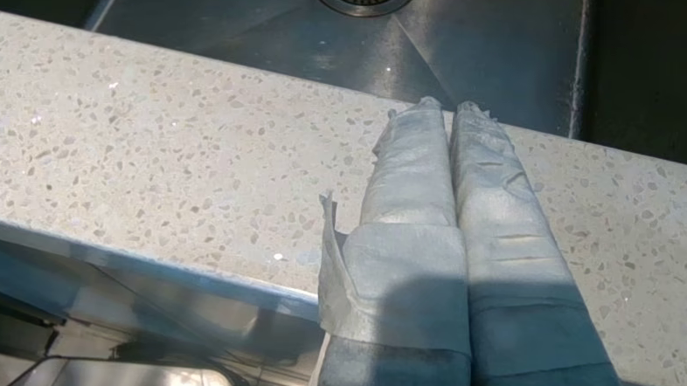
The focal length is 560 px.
Q1. Estimate how far the spot at (3,341) lies from the spot at (638,339) in the physical scene.
a. 98.3 cm
b. 195.1 cm
A1. a

Q2. What's the z-distance of the spot at (59,190) from the camera?
a. 40.8 cm
b. 14.7 cm
c. 24.5 cm
A2. c

Q3. How far away does the spot at (185,204) sit from the point where this was shot?
a. 11.3 cm
b. 24.0 cm
A3. b

Q4. please estimate depth for the spot at (638,339)
a. 10.6 cm
b. 20.5 cm
A4. b

Q5. Between the spot at (3,341) and the spot at (273,79), which is nearer the lens?
a. the spot at (3,341)
b. the spot at (273,79)
A5. b

Q6. Answer this for the image: the spot at (503,10) closer to the camera than the spot at (64,106)?
a. Yes
b. No
A6. b

Q7. Could you work out the distance between the spot at (503,10) and the spot at (185,204)?
a. 42.9 cm
b. 20.5 cm
c. 9.8 cm
d. 89.8 cm
A7. a

Q8. What's the distance between the spot at (64,106) and the spot at (273,79)?
a. 4.9 cm
b. 9.3 cm
A8. b

